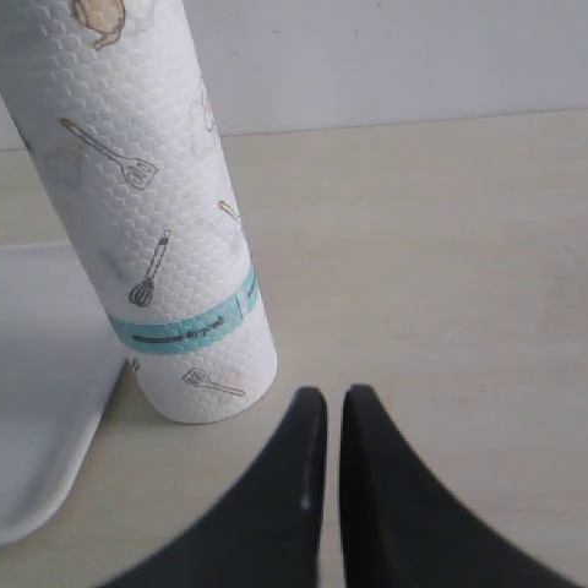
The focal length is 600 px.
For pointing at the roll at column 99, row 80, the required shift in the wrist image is up.
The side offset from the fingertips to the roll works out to 8.7 cm left.
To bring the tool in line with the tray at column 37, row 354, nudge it left.
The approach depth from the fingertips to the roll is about 13.6 cm.
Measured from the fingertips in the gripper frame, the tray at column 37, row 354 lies 19.7 cm left, 12.3 cm down and 26.1 cm forward.
